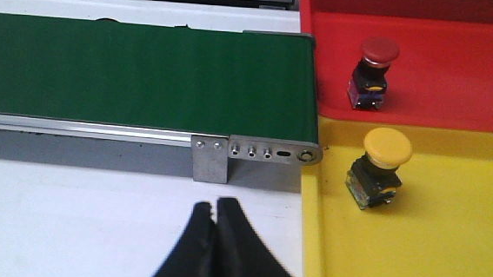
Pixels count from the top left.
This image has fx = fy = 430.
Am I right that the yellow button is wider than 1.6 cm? Yes
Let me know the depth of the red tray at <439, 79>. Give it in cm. 51.4
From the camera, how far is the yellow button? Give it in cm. 34.9
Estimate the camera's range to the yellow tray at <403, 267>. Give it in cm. 35.7
